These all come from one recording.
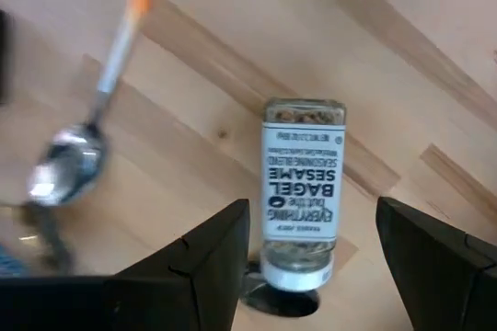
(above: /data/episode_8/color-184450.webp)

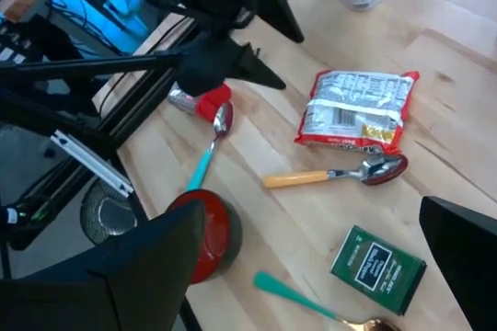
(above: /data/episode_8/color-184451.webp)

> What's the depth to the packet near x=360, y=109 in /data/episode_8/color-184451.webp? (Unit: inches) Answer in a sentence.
It's 14.0 in away.
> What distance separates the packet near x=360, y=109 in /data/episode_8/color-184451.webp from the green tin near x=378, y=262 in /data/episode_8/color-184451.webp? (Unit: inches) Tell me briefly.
About 6.8 in apart.
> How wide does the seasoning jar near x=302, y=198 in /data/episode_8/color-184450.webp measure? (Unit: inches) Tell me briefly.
Around 1.6 in across.
